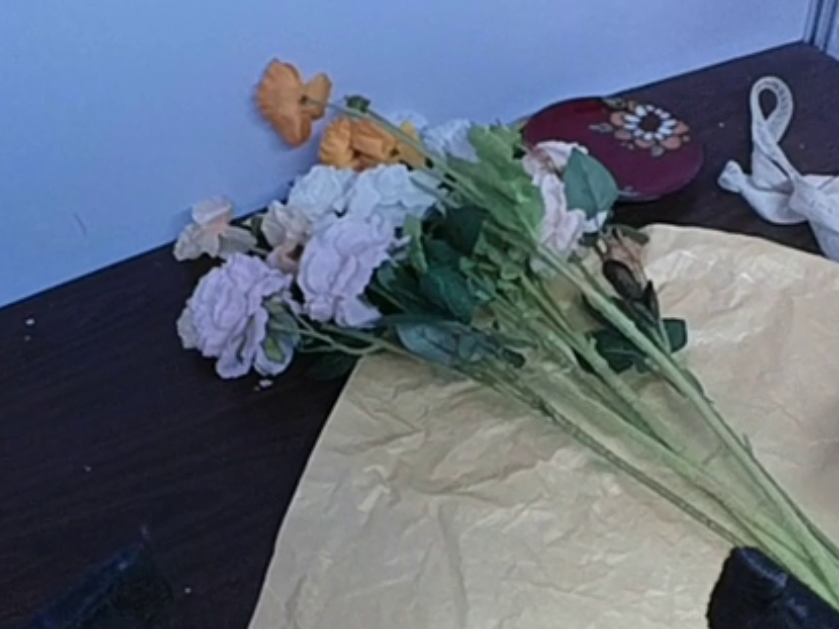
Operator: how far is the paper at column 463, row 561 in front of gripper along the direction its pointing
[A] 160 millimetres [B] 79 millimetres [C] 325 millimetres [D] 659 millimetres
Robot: A
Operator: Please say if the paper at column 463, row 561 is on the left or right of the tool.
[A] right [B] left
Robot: A
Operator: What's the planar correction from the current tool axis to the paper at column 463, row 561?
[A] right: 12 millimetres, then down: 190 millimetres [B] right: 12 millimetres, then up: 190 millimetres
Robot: A
